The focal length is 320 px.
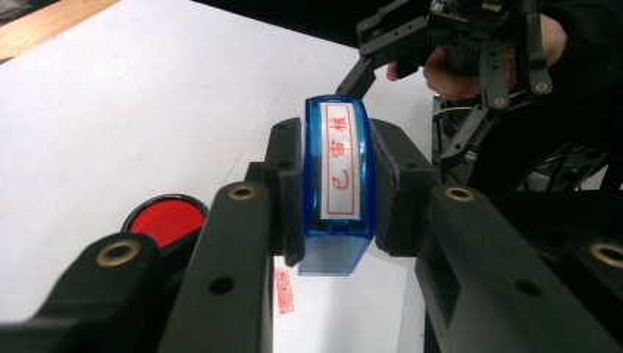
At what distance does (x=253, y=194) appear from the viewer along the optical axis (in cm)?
7.9

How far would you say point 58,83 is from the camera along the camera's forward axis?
35.6 centimetres

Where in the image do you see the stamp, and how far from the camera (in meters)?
(338, 183), 0.098 meters

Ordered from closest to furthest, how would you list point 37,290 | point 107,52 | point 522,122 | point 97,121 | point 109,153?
point 37,290
point 109,153
point 97,121
point 522,122
point 107,52

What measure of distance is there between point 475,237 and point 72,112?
395 mm

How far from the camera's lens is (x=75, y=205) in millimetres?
264

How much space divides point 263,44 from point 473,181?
36.8 centimetres

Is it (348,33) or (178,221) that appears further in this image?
(348,33)

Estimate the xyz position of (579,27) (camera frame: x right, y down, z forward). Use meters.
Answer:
(0.210, -0.116, 0.246)

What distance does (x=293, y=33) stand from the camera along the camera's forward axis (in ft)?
1.678

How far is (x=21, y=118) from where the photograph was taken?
31.5 centimetres

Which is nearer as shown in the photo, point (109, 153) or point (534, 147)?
point (109, 153)

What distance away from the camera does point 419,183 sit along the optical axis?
0.084 metres

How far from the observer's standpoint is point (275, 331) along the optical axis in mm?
224

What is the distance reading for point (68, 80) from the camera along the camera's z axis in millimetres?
360

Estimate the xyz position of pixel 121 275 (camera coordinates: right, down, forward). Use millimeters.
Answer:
(-33, 17, 55)

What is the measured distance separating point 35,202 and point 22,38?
0.300m

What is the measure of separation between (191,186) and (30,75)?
24.8 centimetres
